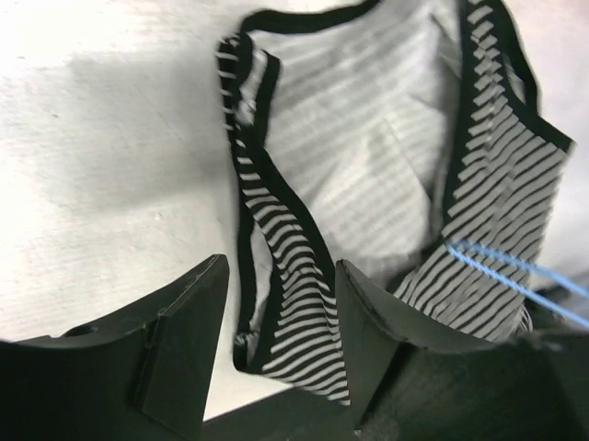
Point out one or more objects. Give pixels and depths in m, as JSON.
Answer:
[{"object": "striped strap", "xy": [294, 266], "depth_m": 0.228}]

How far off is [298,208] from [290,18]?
0.11 metres

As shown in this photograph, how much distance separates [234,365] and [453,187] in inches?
8.31

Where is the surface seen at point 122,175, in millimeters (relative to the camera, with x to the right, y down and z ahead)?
(-93, -27, 197)

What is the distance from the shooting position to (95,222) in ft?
0.66

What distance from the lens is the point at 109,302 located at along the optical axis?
0.722ft

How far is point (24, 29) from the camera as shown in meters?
0.16

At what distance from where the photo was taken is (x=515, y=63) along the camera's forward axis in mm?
259

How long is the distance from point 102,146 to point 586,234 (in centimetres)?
56.1

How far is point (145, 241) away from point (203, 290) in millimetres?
123

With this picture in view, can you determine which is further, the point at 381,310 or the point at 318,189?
the point at 318,189

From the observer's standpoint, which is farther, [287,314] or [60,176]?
[287,314]

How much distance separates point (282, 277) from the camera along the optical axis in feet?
0.77

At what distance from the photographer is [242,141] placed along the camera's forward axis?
187 mm

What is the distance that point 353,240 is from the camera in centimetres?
26.8

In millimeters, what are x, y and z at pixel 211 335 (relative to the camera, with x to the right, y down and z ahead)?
(-27, 37, 120)

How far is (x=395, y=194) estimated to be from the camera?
26.9 cm

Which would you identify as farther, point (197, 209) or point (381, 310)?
point (197, 209)
